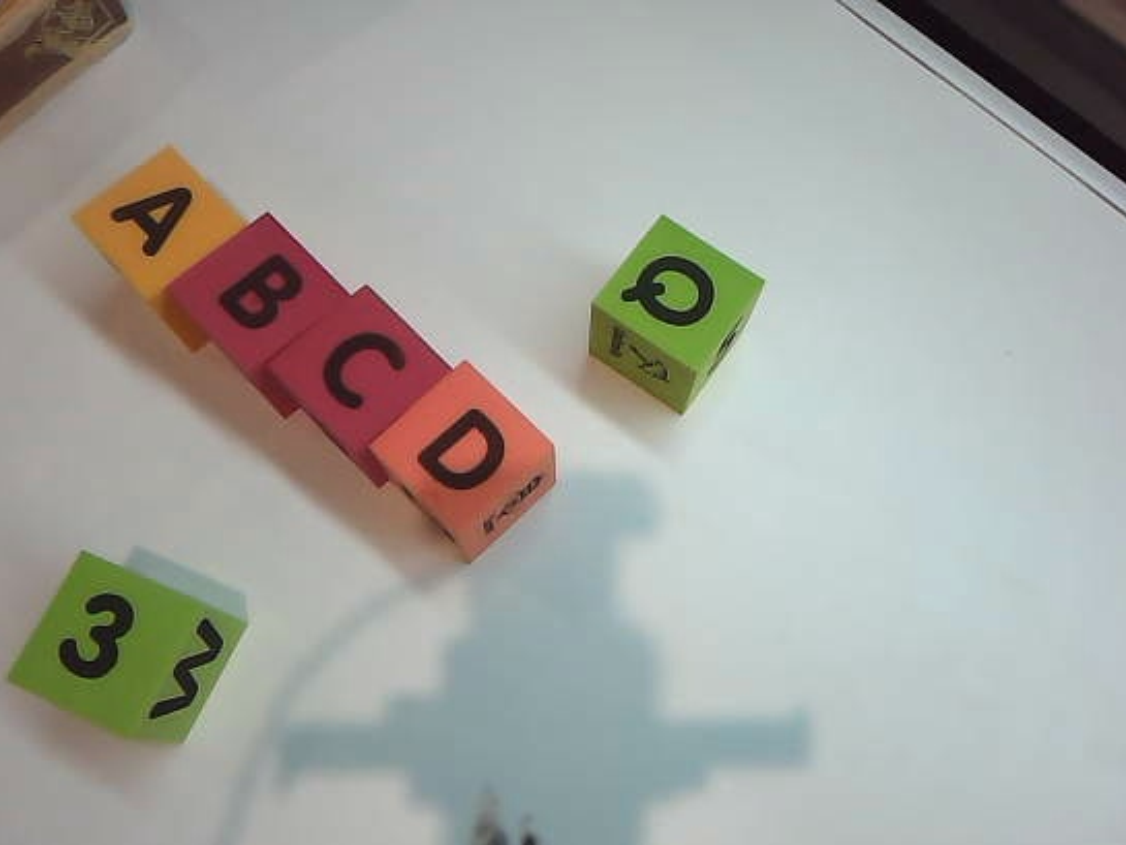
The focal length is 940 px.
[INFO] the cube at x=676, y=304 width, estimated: 5.5 cm.
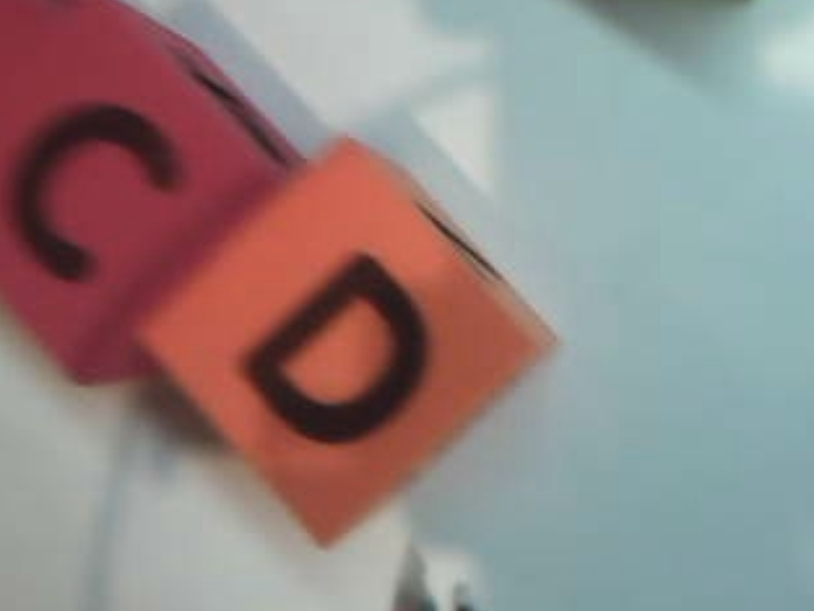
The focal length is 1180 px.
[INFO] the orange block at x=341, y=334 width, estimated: 5.3 cm.
